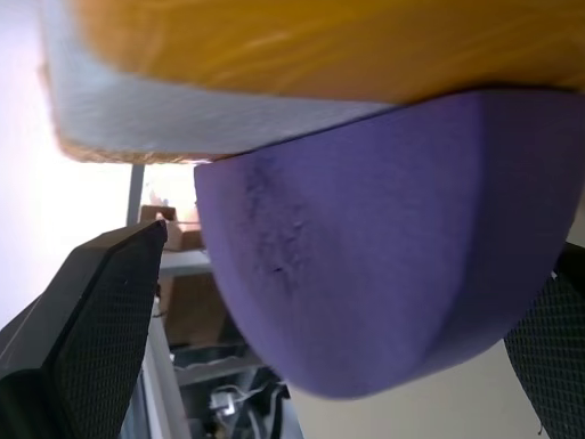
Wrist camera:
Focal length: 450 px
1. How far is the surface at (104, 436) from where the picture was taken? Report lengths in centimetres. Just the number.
6.9
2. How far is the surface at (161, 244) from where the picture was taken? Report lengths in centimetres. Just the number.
9.5
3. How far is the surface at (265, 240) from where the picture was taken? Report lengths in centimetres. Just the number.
8.3
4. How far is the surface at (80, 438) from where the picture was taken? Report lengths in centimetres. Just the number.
6.3
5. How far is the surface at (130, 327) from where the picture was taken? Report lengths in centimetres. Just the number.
7.9
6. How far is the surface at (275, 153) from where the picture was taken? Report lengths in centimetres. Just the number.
7.8
